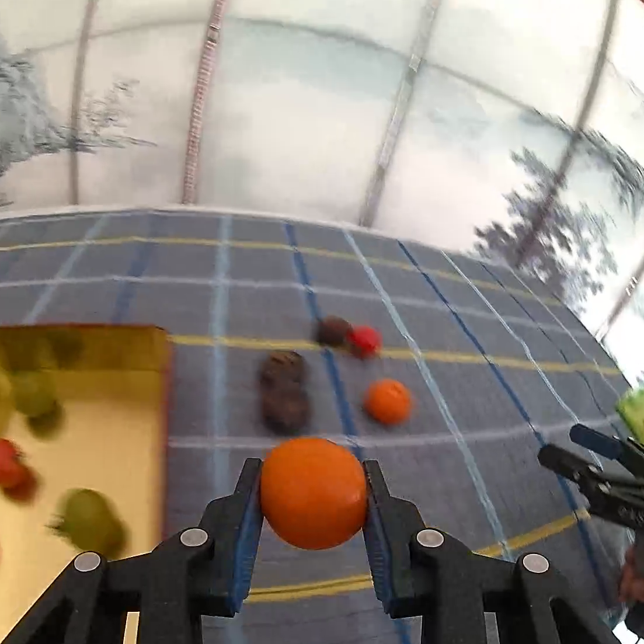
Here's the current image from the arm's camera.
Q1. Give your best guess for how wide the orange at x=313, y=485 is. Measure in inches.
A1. ~1.2 in.

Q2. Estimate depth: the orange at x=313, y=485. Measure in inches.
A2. ~3.7 in.

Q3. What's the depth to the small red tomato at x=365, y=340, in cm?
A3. ~33.5 cm.

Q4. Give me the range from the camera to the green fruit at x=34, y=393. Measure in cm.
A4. ~20.4 cm.

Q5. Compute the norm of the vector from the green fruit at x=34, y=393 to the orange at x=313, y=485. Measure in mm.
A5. ~231 mm.

